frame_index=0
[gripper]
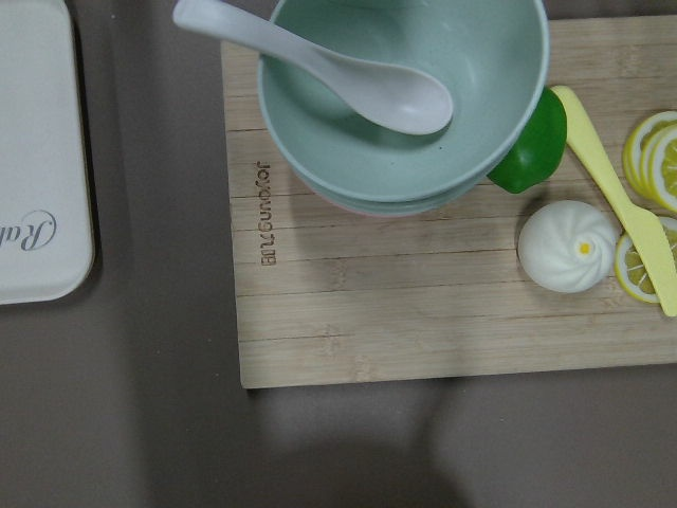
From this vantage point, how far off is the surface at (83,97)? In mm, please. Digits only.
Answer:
342
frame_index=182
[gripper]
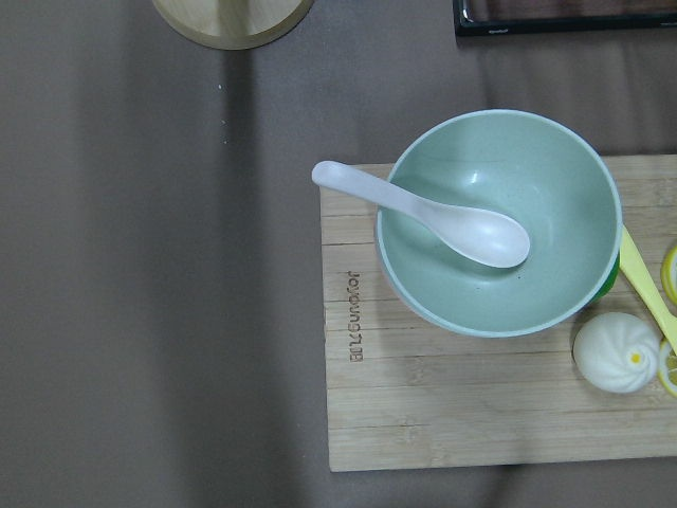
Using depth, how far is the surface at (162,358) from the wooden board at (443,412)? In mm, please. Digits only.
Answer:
226
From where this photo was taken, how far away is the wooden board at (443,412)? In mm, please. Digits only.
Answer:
383
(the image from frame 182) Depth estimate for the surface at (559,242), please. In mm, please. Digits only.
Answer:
312
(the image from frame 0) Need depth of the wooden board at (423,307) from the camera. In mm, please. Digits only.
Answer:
337
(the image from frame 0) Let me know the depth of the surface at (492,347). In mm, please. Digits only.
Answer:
339
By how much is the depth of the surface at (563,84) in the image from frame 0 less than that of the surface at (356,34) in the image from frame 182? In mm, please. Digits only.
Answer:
77
